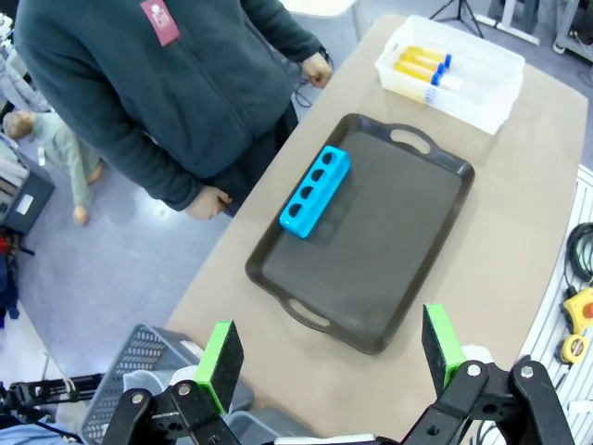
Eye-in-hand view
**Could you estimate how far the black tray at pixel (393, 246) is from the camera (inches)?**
About 22.7 in

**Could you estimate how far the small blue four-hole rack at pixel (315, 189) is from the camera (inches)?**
About 23.0 in

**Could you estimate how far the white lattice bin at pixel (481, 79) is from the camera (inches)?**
About 25.5 in

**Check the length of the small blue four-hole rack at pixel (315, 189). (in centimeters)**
About 17.7 cm

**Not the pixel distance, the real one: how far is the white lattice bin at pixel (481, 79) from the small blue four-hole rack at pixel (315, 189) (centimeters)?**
About 48.4 cm

